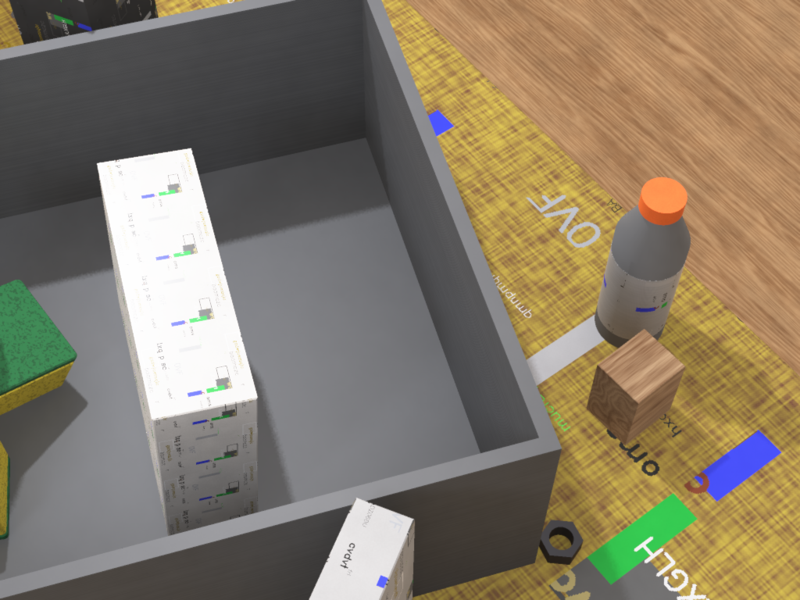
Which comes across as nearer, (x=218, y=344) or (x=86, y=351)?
(x=218, y=344)

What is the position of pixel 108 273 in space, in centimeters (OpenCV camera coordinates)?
(-22.5, -2.0, 101.1)

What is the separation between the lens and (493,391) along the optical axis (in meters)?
0.837

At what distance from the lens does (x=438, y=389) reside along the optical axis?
95.6 cm

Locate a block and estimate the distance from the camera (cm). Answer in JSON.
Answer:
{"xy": [634, 386], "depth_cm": 89.0}

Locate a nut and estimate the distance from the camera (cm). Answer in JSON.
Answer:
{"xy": [565, 531], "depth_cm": 89.0}

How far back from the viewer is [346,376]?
0.962m

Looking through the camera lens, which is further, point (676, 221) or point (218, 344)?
point (676, 221)

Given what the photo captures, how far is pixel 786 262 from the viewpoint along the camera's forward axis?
6.652ft

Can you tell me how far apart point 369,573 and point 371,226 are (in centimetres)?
40.4

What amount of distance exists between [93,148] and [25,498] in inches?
10.71

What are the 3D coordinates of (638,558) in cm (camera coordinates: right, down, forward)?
(16.2, 17.5, 88.8)

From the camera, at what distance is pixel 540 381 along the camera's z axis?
964 mm

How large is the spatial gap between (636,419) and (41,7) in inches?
20.24

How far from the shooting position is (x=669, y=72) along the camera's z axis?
224.4cm

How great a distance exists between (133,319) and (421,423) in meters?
0.243

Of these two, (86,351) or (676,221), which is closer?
(676,221)

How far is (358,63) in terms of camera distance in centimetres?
101.2

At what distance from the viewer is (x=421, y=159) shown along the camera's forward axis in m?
0.886
